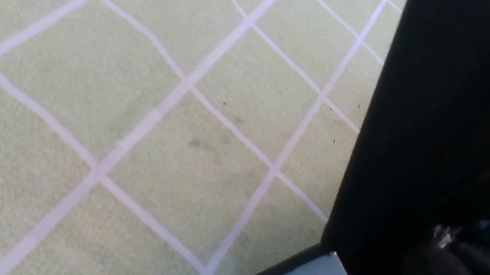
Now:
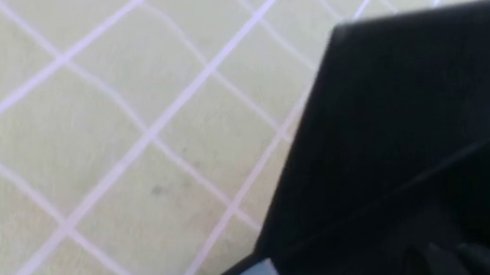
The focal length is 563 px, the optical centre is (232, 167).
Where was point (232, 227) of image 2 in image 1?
[274, 191]
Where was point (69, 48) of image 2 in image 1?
out of view
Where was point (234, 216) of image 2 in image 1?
[276, 179]
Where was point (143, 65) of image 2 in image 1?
[180, 8]
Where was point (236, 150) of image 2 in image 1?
[277, 109]
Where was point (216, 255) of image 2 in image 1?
[258, 219]
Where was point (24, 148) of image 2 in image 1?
[53, 81]
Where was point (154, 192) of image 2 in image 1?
[193, 145]
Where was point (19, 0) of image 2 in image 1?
out of view
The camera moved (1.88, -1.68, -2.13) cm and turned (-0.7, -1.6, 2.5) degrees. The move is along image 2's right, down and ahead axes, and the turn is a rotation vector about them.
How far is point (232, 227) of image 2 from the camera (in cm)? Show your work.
In image 1: (274, 191)
Lens distortion: small
Without the rotation = (274, 191) rotated by (0.7, 1.6, -2.5) degrees = (291, 182)
Shift in x = 291 - 232 = 59 px
Pixels from centre = 291 - 232 = 59 px
Depth = (focal length × move right - pixels from centre × move ahead) / shift = (563 × 1.88 - 59 × (-2.13)) / 59 = (1058.44 - (-125.67)) / 59 = 1184.11 / 59 = 20.1 cm
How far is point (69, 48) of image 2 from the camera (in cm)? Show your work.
In image 1: out of view, so can't triangulate
Depth ≈ 19.6 cm
